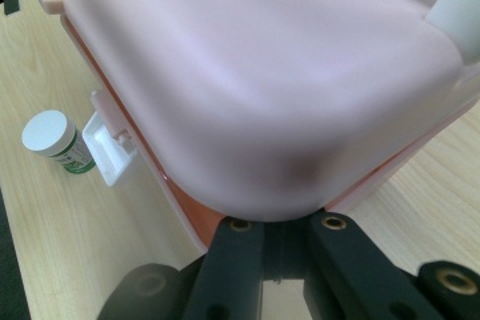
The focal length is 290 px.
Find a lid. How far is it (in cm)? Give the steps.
Position in the image: (48, 134)
Edge pixels: (31, 150), (65, 116)
Apparent span = √((65 − 31)² + (150 − 116)²) = 48 px
True span ≈ 3.9 cm
Depth = focal length × true span ÷ apparent span = 290 × 3.9 ÷ 48 = 23.6 cm
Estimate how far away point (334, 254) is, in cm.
6.1
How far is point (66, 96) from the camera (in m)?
0.33
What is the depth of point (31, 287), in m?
0.24
